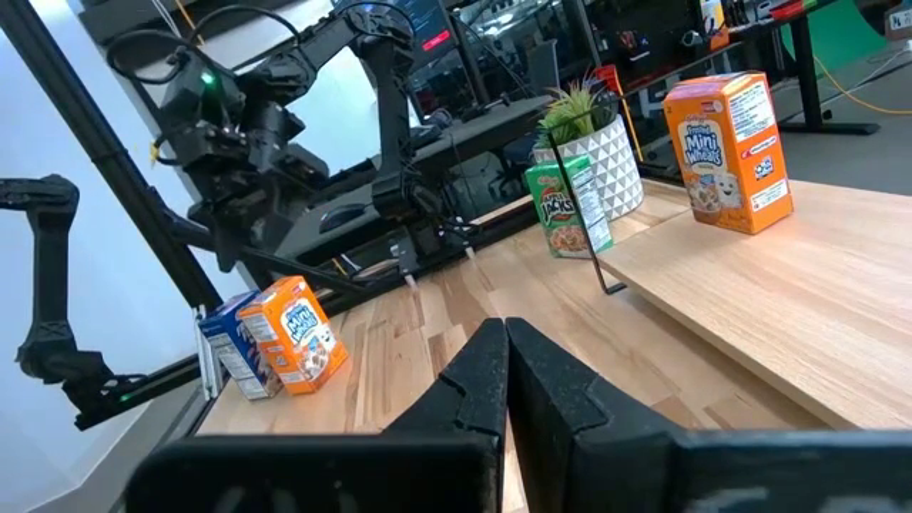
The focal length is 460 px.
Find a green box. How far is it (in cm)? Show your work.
Position in the image: (559, 215)
Endpoints: (539, 216), (598, 200)
Span in pixels = sqrt((598 - 539)**2 + (216 - 200)**2) = 61 px
Physical span ~ 8.0 cm
Distance from the camera = focal length * physical span / span in pixels = 460 * 8.0 / 61 = 60.3 cm
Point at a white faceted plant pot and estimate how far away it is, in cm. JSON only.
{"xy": [606, 144], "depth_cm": 62.0}
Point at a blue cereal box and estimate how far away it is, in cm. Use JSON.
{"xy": [223, 328], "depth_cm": 54.7}
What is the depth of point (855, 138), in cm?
243.4
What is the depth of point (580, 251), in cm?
58.3
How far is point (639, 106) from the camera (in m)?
3.029
